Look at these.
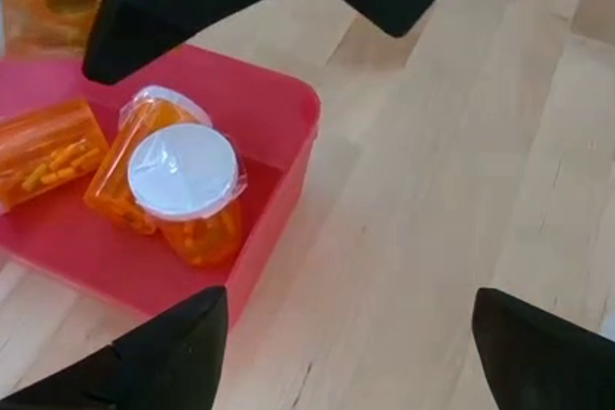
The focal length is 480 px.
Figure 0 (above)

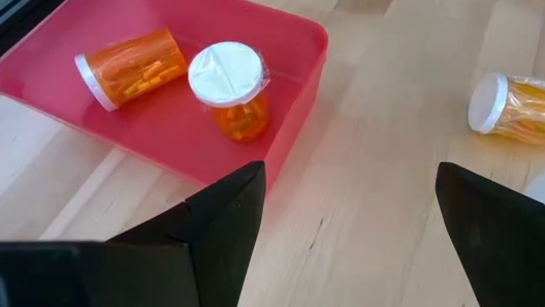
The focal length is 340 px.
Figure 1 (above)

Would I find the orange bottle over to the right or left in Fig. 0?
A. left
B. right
A
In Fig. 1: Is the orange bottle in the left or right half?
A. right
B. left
B
